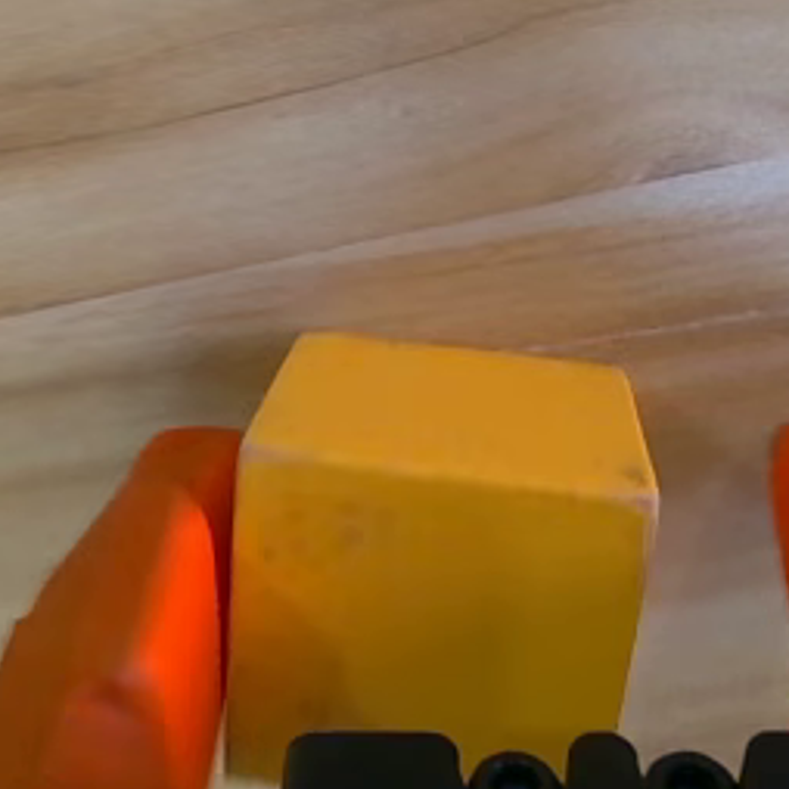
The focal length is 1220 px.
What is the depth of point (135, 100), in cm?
14.0
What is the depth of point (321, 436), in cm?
11.8
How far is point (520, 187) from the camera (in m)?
0.14
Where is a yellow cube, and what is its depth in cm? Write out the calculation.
Location: (445, 507)
Edges: (233, 554), (642, 572)
Size in the image = √((642 - 233)² + (572 - 554)²) = 409 px
Actual size ≈ 3.9 cm
Depth = focal length × actual size / size in the image = 1220 × 3.9 / 409 = 11.6 cm
